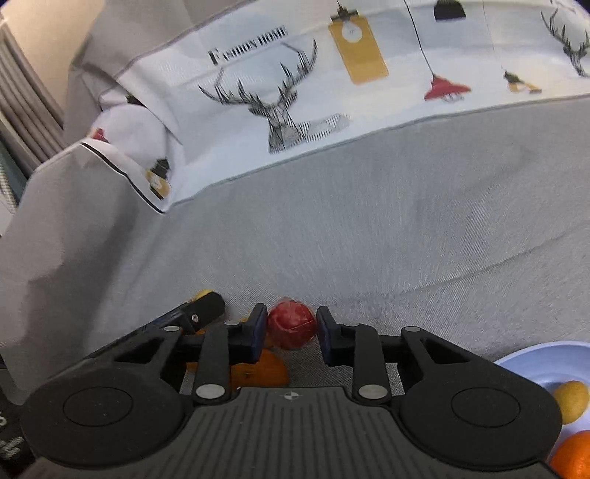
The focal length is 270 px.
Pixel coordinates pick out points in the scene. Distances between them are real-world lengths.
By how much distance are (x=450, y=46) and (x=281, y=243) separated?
401 mm

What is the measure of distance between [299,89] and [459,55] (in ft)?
0.89

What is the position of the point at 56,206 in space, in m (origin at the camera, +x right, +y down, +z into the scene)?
(-0.266, -0.046, 0.228)

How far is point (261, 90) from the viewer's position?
38.1 cm

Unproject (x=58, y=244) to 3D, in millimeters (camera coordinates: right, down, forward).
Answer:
(-243, -3, 214)

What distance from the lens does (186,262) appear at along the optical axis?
0.945 feet

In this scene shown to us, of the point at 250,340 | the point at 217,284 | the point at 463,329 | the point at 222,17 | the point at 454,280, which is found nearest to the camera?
the point at 250,340

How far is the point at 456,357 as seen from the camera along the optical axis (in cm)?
6.9

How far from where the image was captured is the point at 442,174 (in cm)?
22.8

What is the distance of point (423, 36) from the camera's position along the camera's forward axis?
0.29m

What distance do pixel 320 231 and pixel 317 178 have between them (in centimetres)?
7.6

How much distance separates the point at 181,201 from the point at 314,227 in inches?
8.96

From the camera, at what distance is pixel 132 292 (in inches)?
11.42

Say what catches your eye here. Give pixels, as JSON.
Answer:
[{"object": "red fruit", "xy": [292, 324]}]

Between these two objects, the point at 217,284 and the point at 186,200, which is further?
the point at 186,200

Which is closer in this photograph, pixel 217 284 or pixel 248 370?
pixel 248 370

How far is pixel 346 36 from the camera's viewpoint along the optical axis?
0.32 m

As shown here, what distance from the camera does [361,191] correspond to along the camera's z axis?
25.7 centimetres
